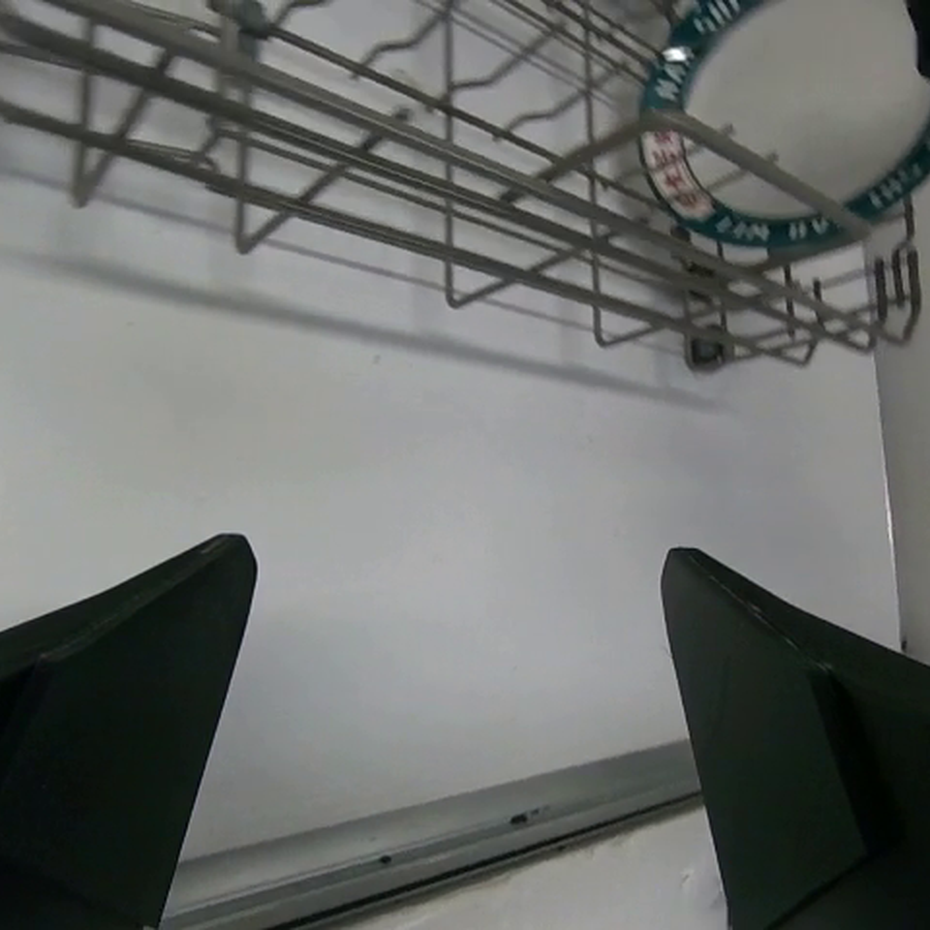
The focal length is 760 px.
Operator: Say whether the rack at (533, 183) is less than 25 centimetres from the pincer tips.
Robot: Yes
